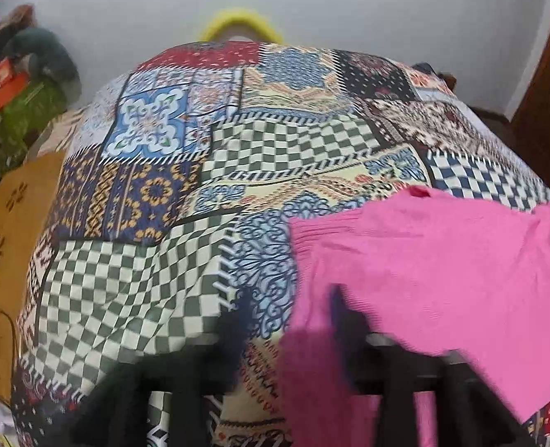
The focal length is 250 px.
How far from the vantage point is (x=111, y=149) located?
0.307m

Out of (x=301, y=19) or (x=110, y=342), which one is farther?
(x=301, y=19)

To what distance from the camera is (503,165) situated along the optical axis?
21.3 cm

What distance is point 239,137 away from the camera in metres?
0.303

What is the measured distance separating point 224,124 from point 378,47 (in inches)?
48.08

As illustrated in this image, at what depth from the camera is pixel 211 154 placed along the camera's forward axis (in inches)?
11.70

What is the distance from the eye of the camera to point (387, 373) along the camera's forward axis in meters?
0.060

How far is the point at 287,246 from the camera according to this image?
0.174 m

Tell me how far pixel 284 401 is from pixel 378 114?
360 mm

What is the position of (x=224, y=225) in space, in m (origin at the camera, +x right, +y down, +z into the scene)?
(-0.042, 0.002, 0.208)

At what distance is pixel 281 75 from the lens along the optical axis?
1.272 feet

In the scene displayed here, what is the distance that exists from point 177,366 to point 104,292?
0.225 metres

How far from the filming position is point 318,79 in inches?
15.32

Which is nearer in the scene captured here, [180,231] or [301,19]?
[180,231]

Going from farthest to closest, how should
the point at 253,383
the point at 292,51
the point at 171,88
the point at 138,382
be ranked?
the point at 292,51 → the point at 171,88 → the point at 253,383 → the point at 138,382

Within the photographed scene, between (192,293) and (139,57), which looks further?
(139,57)

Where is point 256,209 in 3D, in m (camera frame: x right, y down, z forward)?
(-0.016, -0.012, 0.217)

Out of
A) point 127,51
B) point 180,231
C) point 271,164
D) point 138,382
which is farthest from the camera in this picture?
point 127,51

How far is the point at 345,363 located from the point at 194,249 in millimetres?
162

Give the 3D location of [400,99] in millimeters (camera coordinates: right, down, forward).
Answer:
(215, -220, 366)

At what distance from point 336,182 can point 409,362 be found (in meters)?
0.180

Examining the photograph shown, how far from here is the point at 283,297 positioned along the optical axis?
152mm

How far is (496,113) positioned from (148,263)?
2.457 meters
